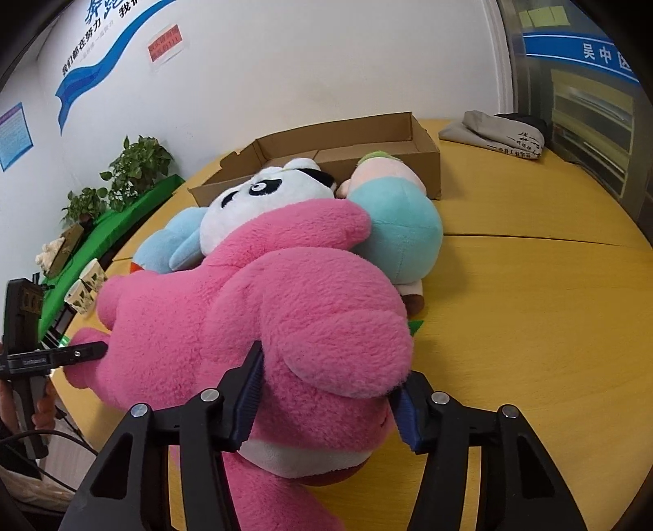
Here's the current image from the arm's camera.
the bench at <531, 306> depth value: 0.199m
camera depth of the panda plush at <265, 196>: 0.226m
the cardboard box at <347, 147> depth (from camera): 0.604m
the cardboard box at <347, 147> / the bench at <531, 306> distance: 0.581m
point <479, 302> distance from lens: 0.223m
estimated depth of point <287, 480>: 0.101m
